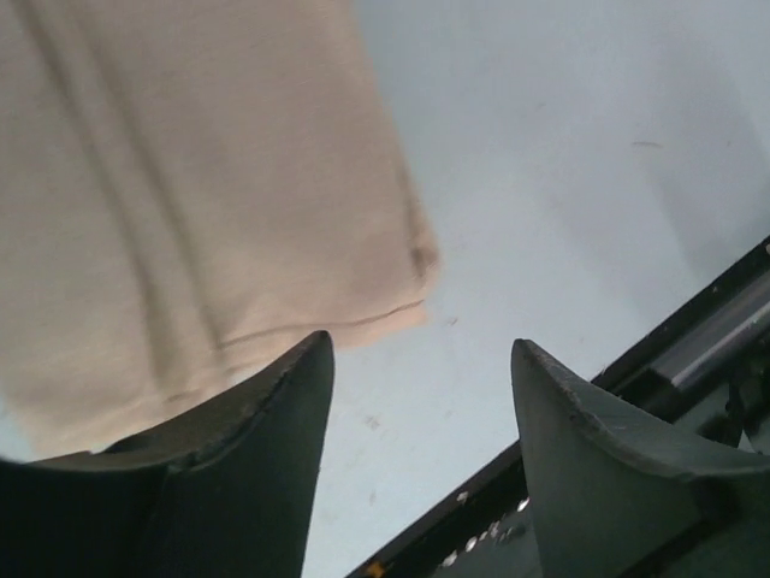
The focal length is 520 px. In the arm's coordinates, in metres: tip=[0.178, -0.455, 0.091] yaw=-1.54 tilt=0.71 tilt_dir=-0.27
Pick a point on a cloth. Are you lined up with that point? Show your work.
Cloth: at (167, 219)
Spot straight below the gripper: (376, 295)
Offset right in the picture ≈ -0.080 m
Offset up in the picture ≈ 0.034 m
Picture right, in the arm's axes = (cos(yaw), sin(yaw)) = (cos(-1.54), sin(-1.54)) = (0.031, -1.000)
Picture up, in the arm's axes = (-sin(yaw), cos(yaw)) = (1.000, 0.031)
Move = offset right × picture right + offset up × picture up = -0.080 × (0.031, -1.000) + 0.034 × (1.000, 0.031) = (0.032, 0.081) m
Goal = tip + move = (0.178, -0.455) + (0.032, 0.081) = (0.210, -0.374) m
Length of the move = √(0.032² + 0.081²) = 0.087 m
Lined up (within 0.02 m)? 0.087 ≥ 0.02, so no
